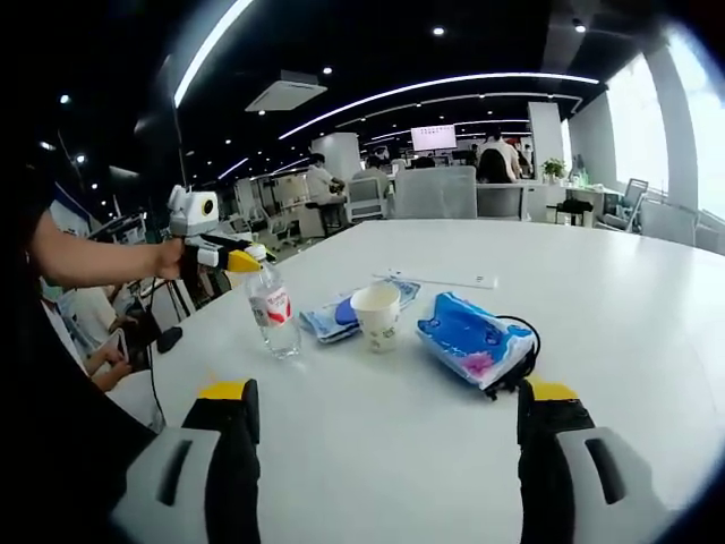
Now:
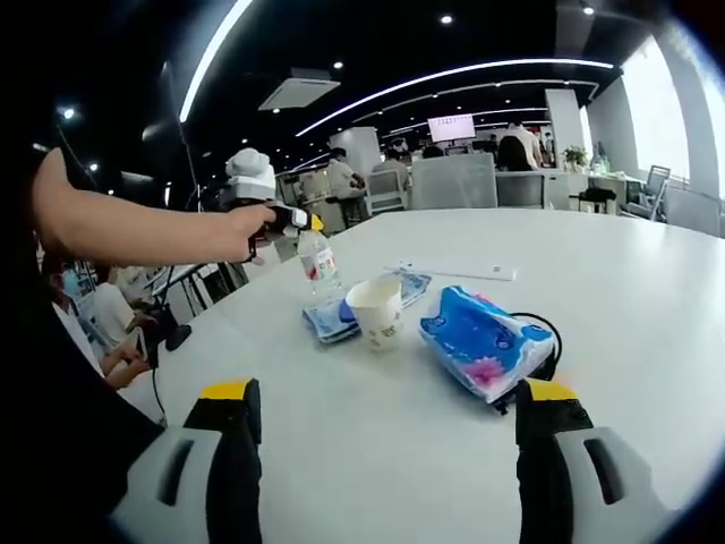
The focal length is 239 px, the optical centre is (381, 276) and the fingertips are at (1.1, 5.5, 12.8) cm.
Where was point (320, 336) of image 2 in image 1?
[318, 336]
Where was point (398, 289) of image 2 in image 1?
[398, 295]
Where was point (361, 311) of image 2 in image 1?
[365, 314]
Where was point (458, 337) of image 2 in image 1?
[452, 335]
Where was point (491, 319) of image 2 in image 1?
[481, 319]
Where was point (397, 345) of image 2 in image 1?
[395, 344]
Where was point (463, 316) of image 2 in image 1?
[456, 318]
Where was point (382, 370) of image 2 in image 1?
[380, 367]
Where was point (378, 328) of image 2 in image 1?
[380, 329]
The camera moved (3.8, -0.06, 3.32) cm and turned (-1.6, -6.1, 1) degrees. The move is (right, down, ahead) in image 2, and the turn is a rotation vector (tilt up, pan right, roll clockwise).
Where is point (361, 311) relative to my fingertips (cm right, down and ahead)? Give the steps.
Match in image 1: (365, 314)
Lens distortion: small
Corrected for the turn = (365, 314) rotated by (1.6, 6.1, -1) degrees = (391, 307)
Parallax in x = 391 - 361 = 30 px
Pixels from centre = 391 - 381 = 10 px
Depth = (focal length * move right - pixels from centre * move ahead) / parallax = (239 * 3.8 - 10 * 3.32) / 30 = (908.2 - 33.2) / 30 = 875 / 30 = 29.2 cm
Right of the camera = (x - centre x) * depth / focal length = (361 - 381) * 29.2 / 239 = -2.4 cm
Down from the camera = (y - centre y) * depth / focal length = (311 - 276) * 29.2 / 239 = 4.3 cm
Offset = (right, down, depth) - fingertips = (-2.4, 4.3, 29.2) - (1.1, 5.5, 12.8) = (-3.5, -1.2, 16.4) cm
Would closing now pinch that exact spot? no
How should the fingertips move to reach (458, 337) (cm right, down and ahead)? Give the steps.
Match in image 1: (452, 335)
Lens distortion: small
Corrected for the turn = (452, 335) rotated by (1.6, 6.1, -1) degrees = (481, 329)
Parallax in x = 481 - 458 = 23 px
Pixels from centre = 481 - 381 = 100 px
Depth = (focal length * move right - pixels from centre * move ahead) / parallax = (239 * 3.8 - 100 * 3.32) / 23 = (908.2 - 332) / 23 = 576.2 / 23 = 25.1 cm
Right of the camera ~ 8.5 cm
Down from the camera ~ 6.8 cm
Offset = (right, down, depth) - fingertips = (8.5, 6.8, 25.1) - (1.1, 5.5, 12.8) = (7.4, 1.3, 12.3) cm
Would closing now pinch that exact spot? no
